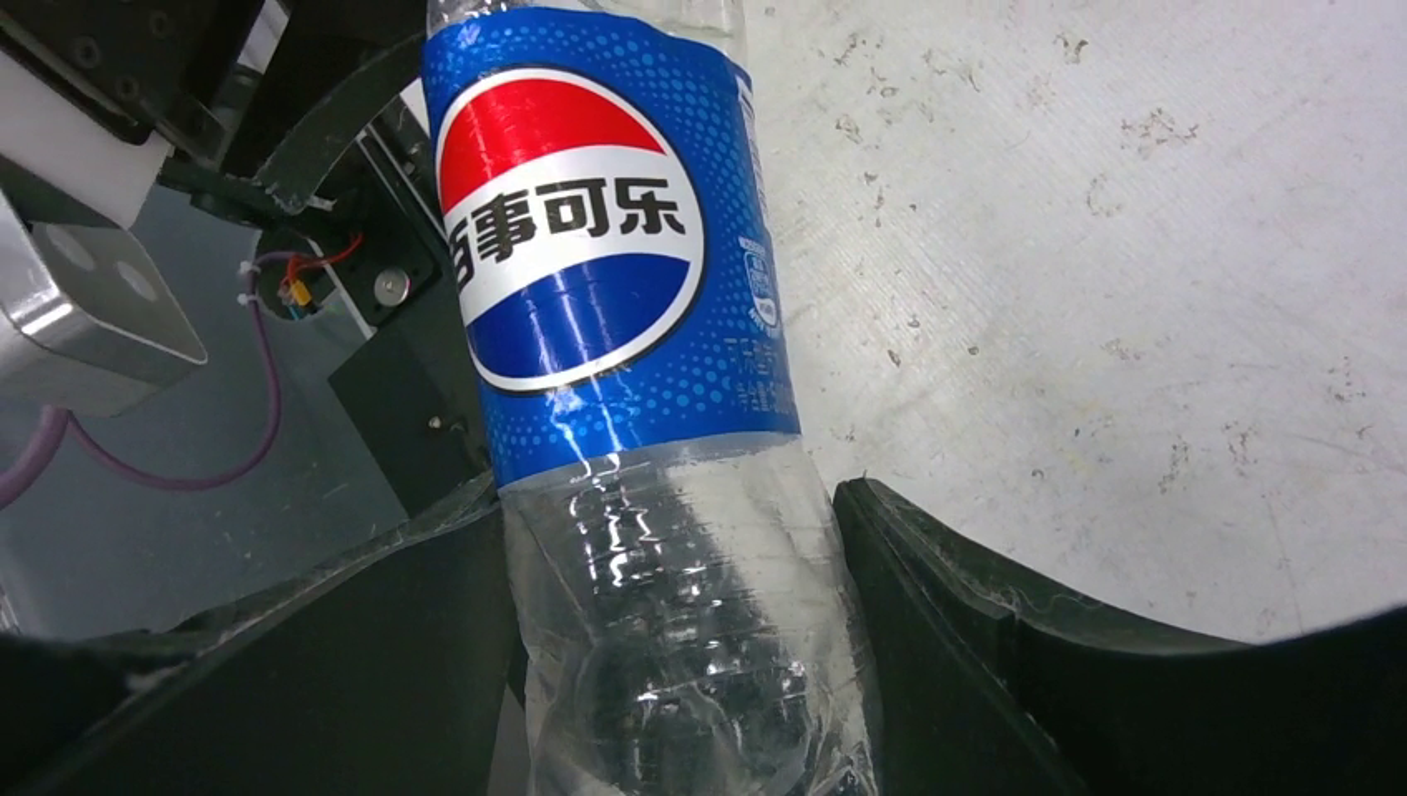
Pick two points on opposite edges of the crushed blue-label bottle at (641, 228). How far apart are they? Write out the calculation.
Actual size ≈ 5.3 cm
Edges: (453, 255), (763, 211)
Size in pixels = √((763 - 453)² + (255 - 211)²) = 313 px
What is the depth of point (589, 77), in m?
0.11
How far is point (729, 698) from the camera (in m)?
0.10
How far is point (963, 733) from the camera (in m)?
0.08
